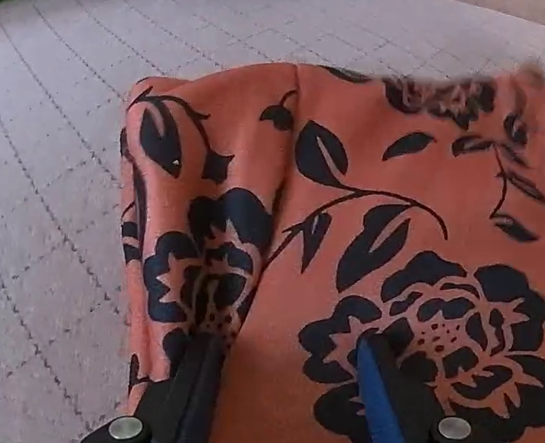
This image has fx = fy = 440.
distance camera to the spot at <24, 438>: 121 mm
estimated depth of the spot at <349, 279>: 134 mm
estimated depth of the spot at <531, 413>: 102 mm
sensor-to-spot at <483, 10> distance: 453 mm
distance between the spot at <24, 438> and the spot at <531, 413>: 165 mm
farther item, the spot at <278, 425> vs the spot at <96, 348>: the spot at <96, 348>
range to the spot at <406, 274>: 134 mm
